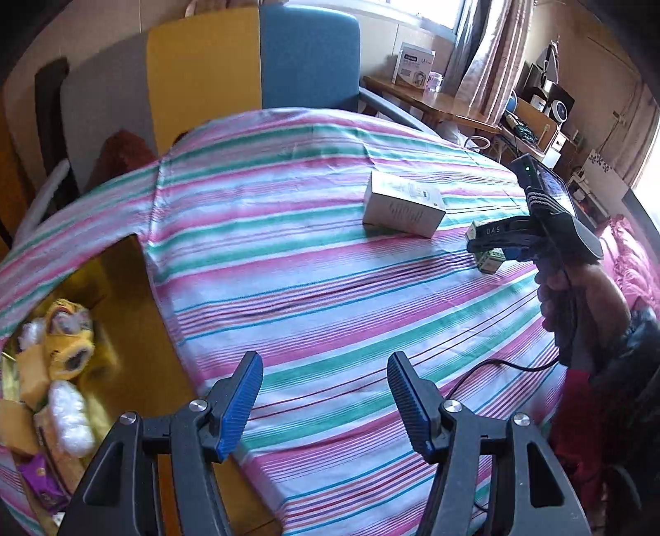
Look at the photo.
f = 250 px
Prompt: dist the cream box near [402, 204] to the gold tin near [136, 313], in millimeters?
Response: Somewhere around 319mm.

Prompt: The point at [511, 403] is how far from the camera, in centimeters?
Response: 19.4cm, roughly.

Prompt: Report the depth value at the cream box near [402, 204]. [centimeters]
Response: The depth is 28.0cm.

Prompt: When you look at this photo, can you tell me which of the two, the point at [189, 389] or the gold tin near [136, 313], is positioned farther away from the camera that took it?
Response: My answer is the gold tin near [136, 313].

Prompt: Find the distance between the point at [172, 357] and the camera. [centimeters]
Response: Around 18.9cm.

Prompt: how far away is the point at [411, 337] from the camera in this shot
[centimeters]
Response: The depth is 23.0cm.

